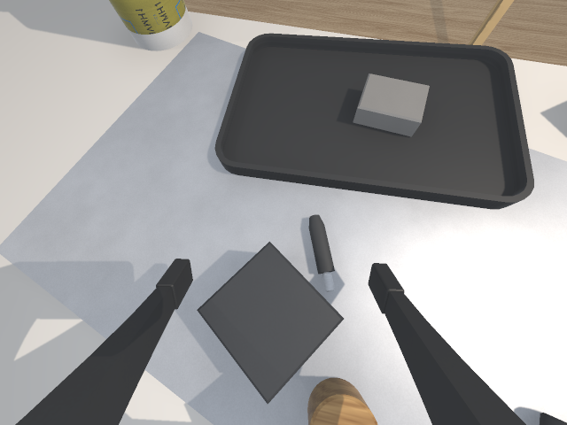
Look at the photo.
How far from the camera would you say the plug at 322,251 is? Roughly is fine. Answer in a sentence.
In camera coordinates, the plug at 322,251 has a depth of 14 cm.
How much distance separates the camera from the block at 269,320? Roughly is fine. Answer in a sentence.
Measured from the camera, the block at 269,320 is 10 cm away.
Estimate, in the real 3D scene, the distance from the cylinder at 337,405 to the block at 269,320. Roughly is fine. Answer in a sentence.
Taking depth into account, the cylinder at 337,405 and the block at 269,320 are 5 cm apart.
